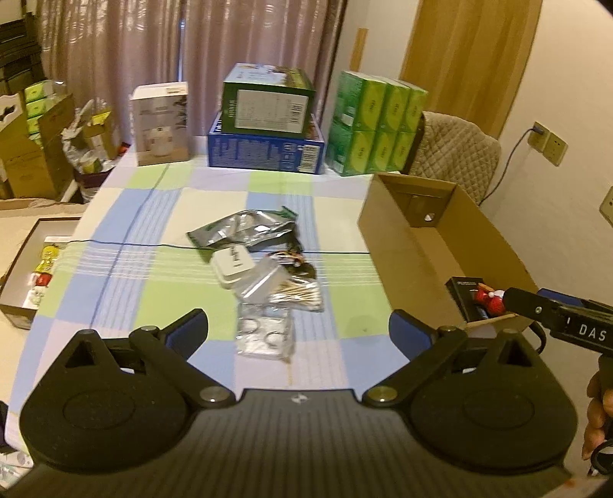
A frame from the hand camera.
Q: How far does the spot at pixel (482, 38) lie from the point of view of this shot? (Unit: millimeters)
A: 600 mm.
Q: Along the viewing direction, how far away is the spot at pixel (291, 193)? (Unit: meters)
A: 0.635 m.
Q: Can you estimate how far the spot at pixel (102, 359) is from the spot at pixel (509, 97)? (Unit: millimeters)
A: 1227 mm.
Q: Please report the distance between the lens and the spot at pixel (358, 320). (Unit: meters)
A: 0.421 m.
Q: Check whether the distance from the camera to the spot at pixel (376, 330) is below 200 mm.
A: No.
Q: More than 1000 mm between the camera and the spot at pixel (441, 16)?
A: No.
